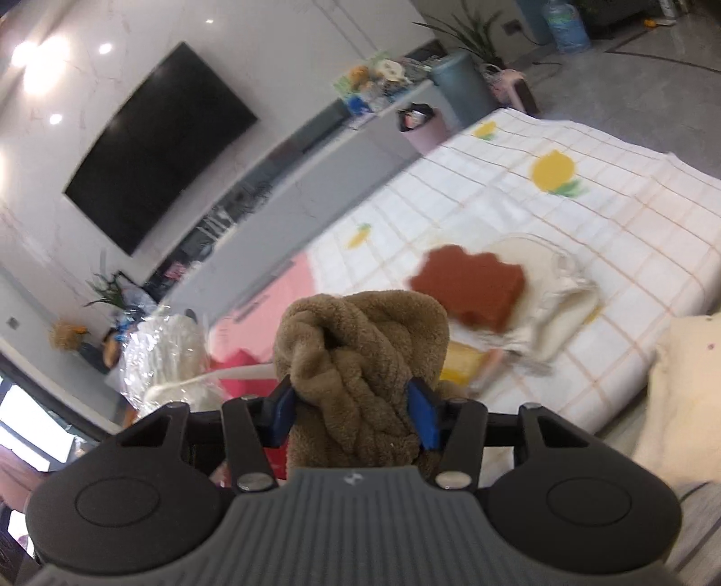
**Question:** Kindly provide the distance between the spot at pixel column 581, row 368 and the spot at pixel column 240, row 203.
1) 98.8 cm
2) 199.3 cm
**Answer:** 2

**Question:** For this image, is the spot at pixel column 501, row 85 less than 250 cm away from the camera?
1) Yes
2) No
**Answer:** 1

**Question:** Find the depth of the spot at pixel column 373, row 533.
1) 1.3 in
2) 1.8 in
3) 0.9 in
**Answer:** 2

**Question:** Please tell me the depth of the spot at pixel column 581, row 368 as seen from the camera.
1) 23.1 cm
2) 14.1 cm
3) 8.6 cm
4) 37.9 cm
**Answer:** 1

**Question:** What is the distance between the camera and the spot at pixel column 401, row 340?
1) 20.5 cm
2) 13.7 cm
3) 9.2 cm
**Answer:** 2

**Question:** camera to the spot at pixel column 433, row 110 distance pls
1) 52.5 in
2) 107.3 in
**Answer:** 1

